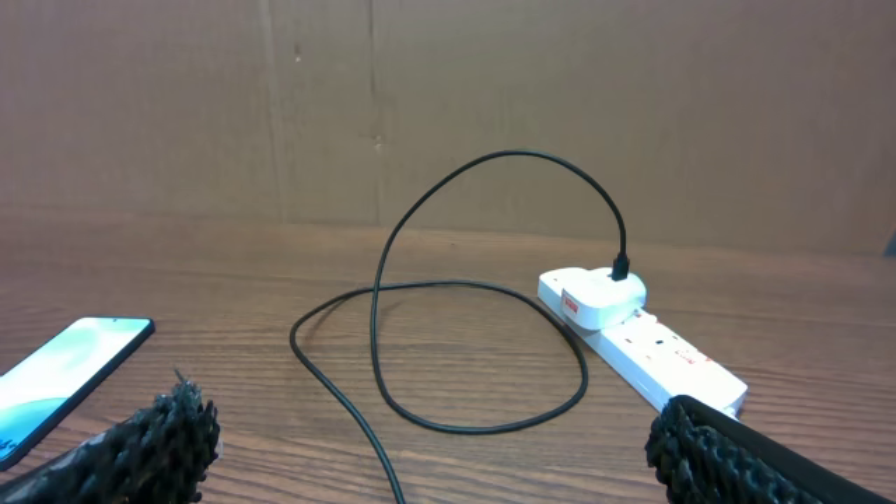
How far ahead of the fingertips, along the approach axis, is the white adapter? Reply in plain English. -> The white adapter lies ahead of the gripper tips, along the gripper axis, by 253mm.
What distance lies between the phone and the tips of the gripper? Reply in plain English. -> The Euclidean distance from the gripper fingertips to the phone is 404mm.
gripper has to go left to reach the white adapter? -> no
